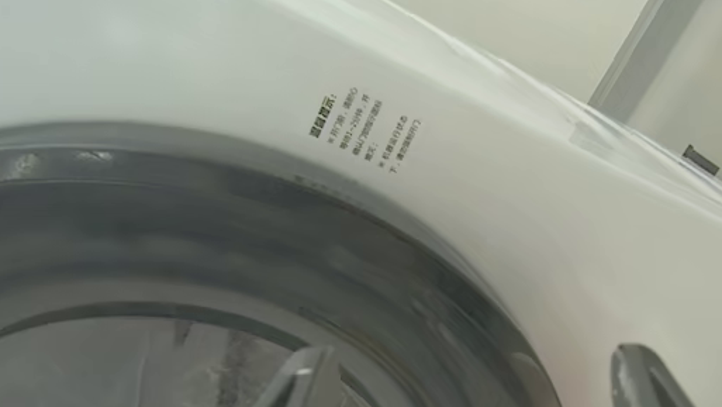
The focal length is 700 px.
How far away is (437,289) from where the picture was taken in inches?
14.75

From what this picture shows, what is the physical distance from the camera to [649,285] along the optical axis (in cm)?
40.7

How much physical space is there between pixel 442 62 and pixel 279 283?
145mm

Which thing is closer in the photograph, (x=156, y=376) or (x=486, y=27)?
(x=156, y=376)

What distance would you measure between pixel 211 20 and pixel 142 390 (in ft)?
0.779

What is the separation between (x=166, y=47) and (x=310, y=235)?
0.339 feet

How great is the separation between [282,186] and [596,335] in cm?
20.8

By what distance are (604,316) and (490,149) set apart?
0.128 m

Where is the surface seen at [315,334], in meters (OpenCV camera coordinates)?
(-0.026, 0.072, 0.395)

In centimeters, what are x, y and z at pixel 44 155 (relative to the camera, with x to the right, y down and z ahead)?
(-13.5, -1.8, 34.5)

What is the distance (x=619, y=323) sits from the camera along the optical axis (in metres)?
0.412

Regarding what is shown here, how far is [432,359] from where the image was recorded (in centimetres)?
39.5

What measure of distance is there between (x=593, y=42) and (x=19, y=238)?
2.735ft

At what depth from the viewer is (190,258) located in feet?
1.233

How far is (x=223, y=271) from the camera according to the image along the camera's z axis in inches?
14.95

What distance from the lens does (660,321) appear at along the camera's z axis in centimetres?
41.4

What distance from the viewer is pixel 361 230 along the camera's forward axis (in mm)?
364

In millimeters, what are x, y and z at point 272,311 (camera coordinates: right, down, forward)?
(-48, 59, 394)

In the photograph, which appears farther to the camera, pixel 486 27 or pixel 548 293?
pixel 486 27

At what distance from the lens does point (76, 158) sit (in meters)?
0.345
